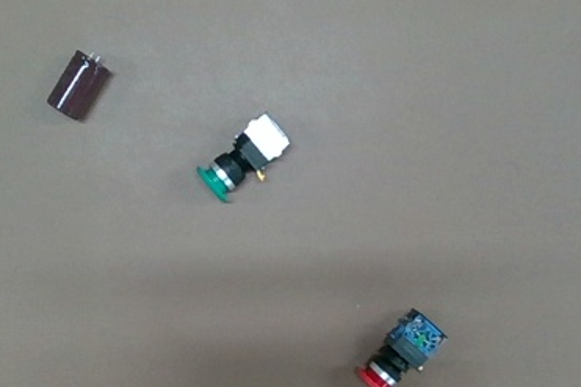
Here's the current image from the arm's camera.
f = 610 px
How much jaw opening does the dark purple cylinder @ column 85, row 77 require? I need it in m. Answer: 0.032m
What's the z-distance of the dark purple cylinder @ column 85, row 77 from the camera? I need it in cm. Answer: 49.7cm
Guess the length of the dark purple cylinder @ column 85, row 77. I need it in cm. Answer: 5.4cm
